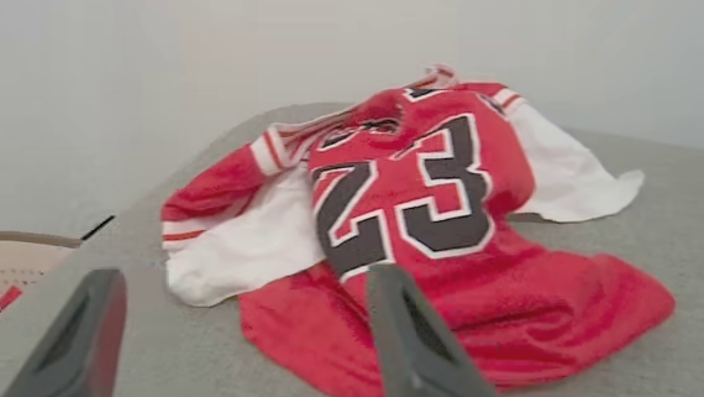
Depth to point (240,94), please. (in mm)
Approx. 803 mm
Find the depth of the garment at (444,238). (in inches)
Approx. 11 in
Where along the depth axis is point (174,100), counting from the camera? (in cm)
Approx. 84 cm
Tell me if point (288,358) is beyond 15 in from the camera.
No
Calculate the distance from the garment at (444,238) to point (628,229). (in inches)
Approx. 6 in
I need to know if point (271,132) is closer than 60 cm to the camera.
Yes
